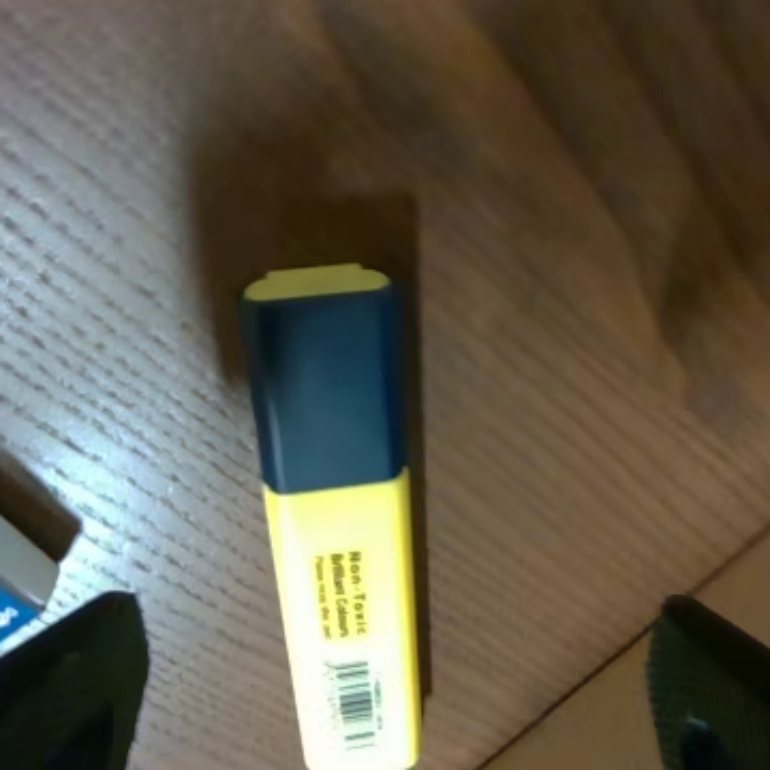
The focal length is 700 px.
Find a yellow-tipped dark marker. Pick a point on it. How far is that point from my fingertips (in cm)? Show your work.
Where the fingertips would meet: at (385, 631), depth ≈ 9.5 cm
Yellow-tipped dark marker: at (324, 311), depth ≈ 10.1 cm
Forward = object depth - fingertip depth = 10.1 - 9.5 = 0.6 cm
Right of the fingertips ≈ -0.9 cm
Down from the fingertips ≈ -4.5 cm
Total distance = sqrt(forward^2 + right^2 + down^2) = sqrt(0.6^2 + (-0.9)^2 + (-4.5)^2) = 4.6 cm
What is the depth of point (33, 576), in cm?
12.0
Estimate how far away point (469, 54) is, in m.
0.105
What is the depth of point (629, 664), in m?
0.159
